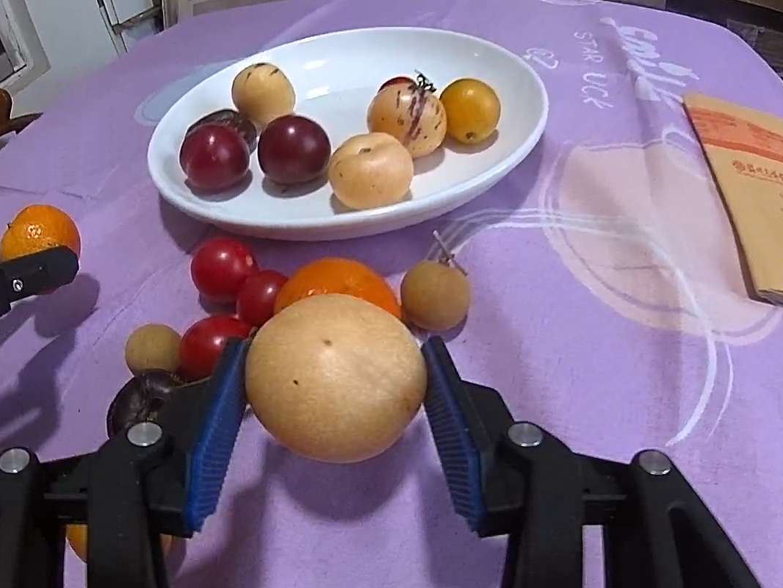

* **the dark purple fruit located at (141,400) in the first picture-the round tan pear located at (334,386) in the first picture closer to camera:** round tan pear
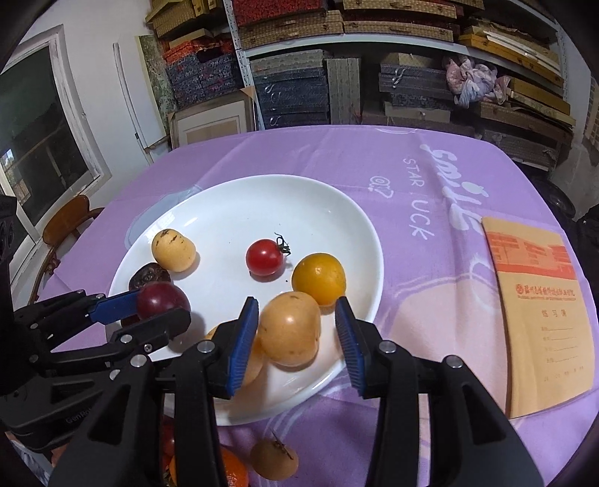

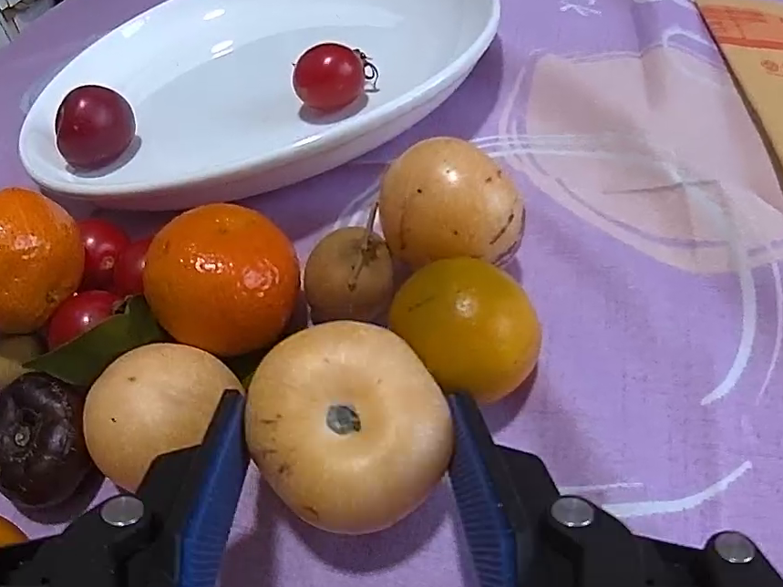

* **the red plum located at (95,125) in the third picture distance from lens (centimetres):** 23
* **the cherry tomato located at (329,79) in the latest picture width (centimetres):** 3
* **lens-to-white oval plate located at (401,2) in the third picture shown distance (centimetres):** 31
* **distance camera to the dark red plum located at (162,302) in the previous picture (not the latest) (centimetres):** 13
